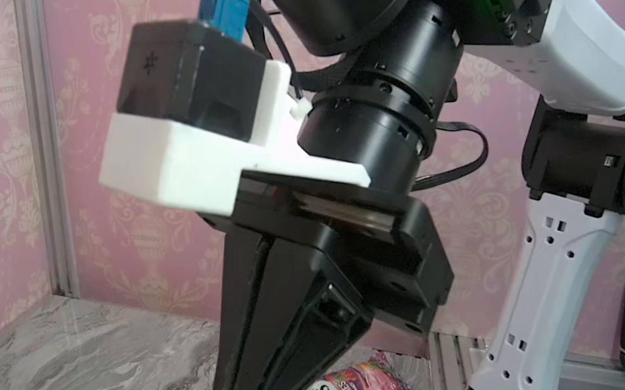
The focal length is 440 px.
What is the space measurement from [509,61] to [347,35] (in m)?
0.156

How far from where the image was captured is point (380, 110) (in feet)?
0.643

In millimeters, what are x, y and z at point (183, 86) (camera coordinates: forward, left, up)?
(109, 33, 26)

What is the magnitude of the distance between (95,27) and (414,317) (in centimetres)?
76.6

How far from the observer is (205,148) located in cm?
11.6

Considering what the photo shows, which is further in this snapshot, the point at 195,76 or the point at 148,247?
the point at 148,247

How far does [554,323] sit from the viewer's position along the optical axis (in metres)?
0.409

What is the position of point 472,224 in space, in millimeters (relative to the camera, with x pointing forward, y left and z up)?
(741, -248, -41)

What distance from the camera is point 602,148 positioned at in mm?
386

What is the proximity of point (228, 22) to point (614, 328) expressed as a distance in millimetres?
813

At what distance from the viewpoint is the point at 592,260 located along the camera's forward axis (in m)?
0.402

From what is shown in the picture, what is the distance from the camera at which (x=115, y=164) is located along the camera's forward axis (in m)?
0.118

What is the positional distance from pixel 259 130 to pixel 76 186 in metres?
0.843

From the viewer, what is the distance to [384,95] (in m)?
0.195

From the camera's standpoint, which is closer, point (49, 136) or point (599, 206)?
point (599, 206)

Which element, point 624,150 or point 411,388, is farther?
point 411,388

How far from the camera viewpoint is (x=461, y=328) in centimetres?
80.0

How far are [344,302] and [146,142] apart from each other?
106 mm

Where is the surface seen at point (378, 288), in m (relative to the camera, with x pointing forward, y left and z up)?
(0.193, -0.026, -0.036)

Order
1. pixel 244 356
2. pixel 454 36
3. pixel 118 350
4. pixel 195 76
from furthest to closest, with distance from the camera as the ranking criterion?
pixel 118 350 > pixel 454 36 > pixel 244 356 > pixel 195 76

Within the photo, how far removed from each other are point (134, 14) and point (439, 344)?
2.390 feet

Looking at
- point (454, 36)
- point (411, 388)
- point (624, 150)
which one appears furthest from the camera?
point (411, 388)

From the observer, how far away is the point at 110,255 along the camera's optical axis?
0.875 metres
